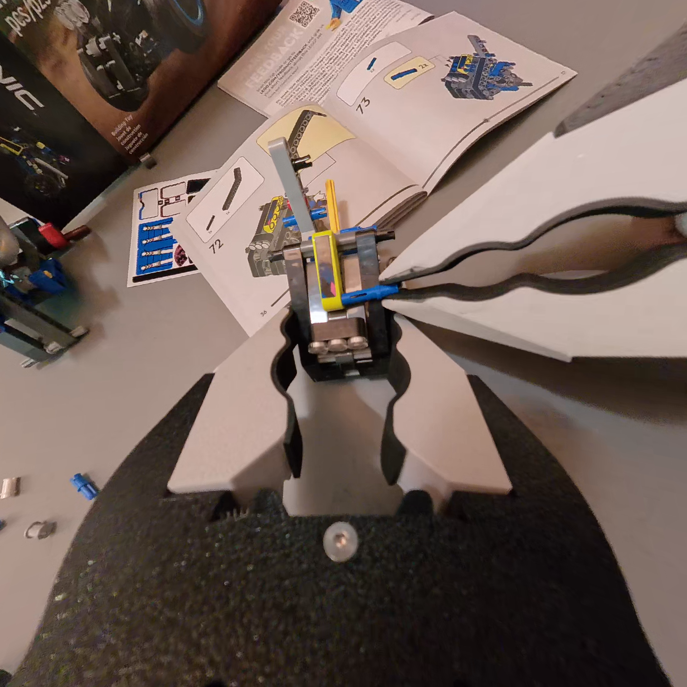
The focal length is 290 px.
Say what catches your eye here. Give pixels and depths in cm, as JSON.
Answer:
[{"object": "open booklet", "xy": [390, 156], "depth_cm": 18.1}, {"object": "grey table", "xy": [130, 372], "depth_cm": 16.9}, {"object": "small brick model", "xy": [336, 297], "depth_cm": 11.4}, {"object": "toy box", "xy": [92, 74], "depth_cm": 16.9}]

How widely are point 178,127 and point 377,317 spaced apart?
229 mm

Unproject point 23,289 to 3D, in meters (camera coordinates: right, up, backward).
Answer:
(-0.180, 0.030, -0.162)

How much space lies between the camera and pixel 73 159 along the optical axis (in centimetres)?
18.3

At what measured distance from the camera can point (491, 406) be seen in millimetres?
82

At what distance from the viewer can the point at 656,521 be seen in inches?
4.69

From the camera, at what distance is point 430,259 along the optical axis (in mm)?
97

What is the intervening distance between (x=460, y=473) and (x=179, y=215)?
0.717 ft

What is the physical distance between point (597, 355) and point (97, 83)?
0.286 meters

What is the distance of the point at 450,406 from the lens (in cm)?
8.2

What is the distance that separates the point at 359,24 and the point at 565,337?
27.0 cm

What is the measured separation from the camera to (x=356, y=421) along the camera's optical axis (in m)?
0.146

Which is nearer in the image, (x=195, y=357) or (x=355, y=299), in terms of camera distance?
(x=355, y=299)

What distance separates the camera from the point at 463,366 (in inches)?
5.76

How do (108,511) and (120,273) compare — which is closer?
(108,511)

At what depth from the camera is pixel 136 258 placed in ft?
0.626

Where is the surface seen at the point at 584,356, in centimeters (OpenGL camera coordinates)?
(6.9, -0.4, -8.2)

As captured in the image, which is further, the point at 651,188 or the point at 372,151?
the point at 372,151
